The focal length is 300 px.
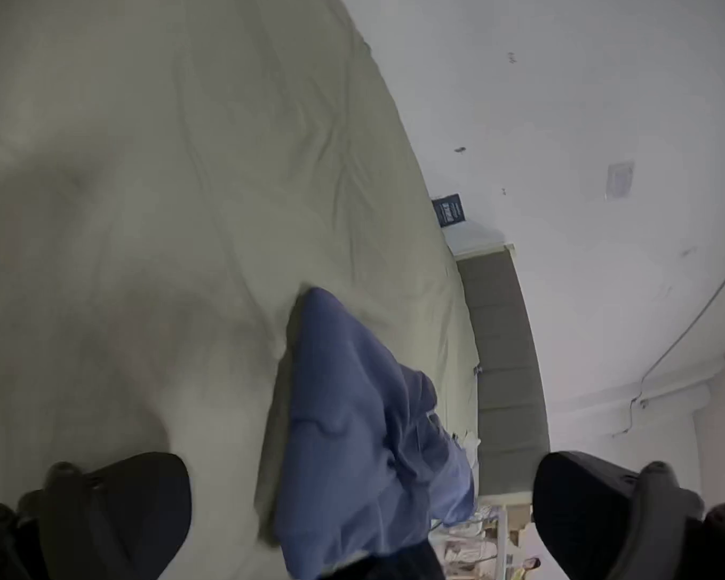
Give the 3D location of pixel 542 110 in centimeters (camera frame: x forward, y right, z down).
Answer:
(89.5, 67.9, -69.5)

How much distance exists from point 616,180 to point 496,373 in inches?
42.61

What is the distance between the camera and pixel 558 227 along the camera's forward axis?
1.335 metres

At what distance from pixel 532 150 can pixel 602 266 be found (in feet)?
3.065

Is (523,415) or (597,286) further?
(597,286)

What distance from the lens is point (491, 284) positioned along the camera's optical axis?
1.361 m

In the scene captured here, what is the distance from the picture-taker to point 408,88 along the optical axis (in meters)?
0.928

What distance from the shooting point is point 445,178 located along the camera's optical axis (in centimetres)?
123.6

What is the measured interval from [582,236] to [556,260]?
0.706 ft

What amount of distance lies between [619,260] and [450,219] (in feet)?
3.655

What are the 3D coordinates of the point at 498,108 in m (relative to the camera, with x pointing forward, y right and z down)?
(0.935, 0.502, -0.685)

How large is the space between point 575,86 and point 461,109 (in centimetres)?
47.0

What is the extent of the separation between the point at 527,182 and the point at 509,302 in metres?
0.552

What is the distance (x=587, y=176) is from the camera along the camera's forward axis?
3.517ft

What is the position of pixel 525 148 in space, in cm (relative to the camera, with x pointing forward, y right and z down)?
(104.7, 66.1, -59.0)

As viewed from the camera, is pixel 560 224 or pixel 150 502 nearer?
pixel 150 502

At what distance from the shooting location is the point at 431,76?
87.8 cm

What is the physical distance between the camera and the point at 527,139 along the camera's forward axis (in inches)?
39.85

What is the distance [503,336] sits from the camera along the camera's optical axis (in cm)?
119.0

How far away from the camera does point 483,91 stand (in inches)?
35.13

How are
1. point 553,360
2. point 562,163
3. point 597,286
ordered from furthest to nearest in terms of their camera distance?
point 553,360 > point 597,286 > point 562,163

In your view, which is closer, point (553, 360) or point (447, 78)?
point (447, 78)

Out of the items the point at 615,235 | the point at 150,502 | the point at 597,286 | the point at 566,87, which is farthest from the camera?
the point at 597,286
